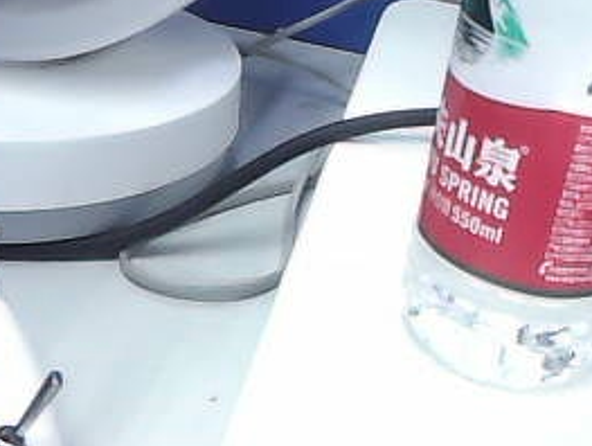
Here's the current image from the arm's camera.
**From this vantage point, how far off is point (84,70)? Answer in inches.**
17.2 inches

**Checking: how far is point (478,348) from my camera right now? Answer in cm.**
28.9 centimetres

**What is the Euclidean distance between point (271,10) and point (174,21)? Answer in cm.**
15.1 centimetres

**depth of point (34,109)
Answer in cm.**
40.5 centimetres

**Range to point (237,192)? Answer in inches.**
18.2 inches

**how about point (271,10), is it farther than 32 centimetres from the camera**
yes

